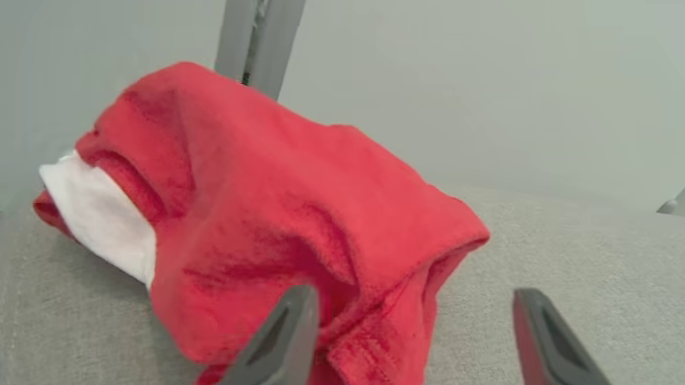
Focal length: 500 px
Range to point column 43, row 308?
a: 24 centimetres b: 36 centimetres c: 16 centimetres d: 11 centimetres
a
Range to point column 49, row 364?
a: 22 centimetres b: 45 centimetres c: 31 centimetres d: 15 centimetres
a
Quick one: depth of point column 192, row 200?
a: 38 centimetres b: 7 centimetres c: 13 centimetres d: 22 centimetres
d
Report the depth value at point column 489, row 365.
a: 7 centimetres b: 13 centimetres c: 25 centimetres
c
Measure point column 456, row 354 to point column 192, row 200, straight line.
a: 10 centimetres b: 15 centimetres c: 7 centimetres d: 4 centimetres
b
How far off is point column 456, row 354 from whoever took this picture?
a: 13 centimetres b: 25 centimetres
b
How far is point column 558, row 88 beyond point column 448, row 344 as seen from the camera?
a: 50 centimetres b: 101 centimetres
a
